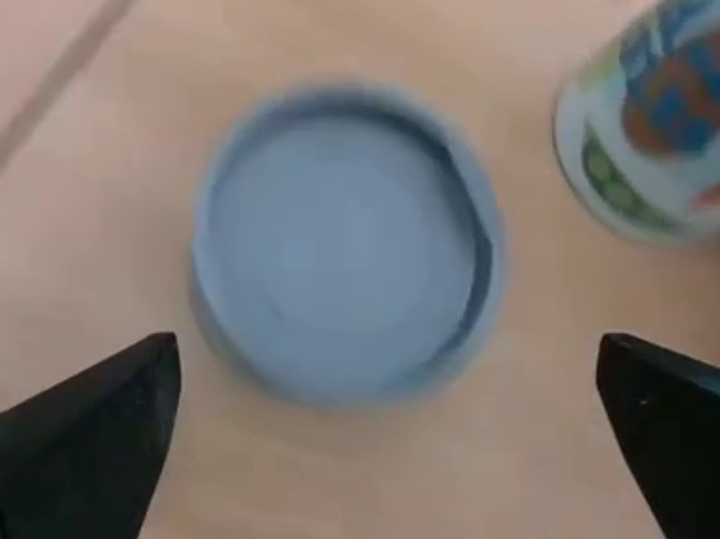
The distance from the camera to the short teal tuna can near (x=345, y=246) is 13 cm.
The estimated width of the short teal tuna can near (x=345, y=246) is 7 cm.
